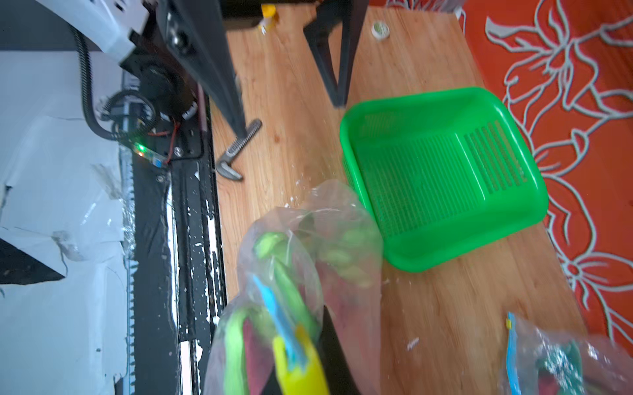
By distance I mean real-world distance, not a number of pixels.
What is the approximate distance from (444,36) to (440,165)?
0.390 m

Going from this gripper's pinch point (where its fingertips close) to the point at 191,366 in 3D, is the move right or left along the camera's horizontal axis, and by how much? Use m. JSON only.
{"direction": "left", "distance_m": 0.167}

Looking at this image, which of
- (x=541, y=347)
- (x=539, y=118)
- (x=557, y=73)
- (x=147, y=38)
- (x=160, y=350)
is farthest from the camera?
(x=539, y=118)

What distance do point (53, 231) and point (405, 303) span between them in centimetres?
56.5

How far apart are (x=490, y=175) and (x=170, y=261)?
652 mm

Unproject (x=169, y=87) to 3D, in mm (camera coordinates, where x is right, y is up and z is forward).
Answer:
(-201, 140, 317)

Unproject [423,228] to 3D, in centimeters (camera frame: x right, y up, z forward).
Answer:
(22.9, -6.8, 44.7)

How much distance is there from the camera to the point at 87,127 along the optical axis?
36.2 cm

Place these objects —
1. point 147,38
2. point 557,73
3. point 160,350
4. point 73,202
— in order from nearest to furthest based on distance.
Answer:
point 147,38 → point 160,350 → point 73,202 → point 557,73

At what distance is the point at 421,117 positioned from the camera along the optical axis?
46.2cm

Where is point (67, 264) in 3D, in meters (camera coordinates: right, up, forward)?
(-0.342, -0.094, 0.311)

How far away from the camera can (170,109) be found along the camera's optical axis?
36.2 cm

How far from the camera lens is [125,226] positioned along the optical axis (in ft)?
1.108

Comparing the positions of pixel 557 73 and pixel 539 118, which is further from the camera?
pixel 539 118

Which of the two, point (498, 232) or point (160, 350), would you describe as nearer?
point (160, 350)

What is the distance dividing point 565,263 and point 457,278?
31.6 cm

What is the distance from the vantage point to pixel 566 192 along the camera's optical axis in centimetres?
50.4

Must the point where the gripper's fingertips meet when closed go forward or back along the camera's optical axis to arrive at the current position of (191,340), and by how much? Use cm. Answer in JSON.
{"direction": "forward", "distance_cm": 22.4}

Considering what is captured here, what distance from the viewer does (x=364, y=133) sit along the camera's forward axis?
1.458 ft

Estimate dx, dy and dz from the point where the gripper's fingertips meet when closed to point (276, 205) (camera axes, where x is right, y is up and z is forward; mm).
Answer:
(-61, 30, 301)

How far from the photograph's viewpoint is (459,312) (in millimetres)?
419

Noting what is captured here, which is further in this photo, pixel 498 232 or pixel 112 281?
pixel 498 232

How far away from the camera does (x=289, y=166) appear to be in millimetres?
422

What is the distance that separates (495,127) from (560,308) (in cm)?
38.6

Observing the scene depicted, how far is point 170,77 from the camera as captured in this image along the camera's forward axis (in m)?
0.302

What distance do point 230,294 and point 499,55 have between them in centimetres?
83.9

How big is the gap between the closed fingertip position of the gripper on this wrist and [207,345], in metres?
0.312
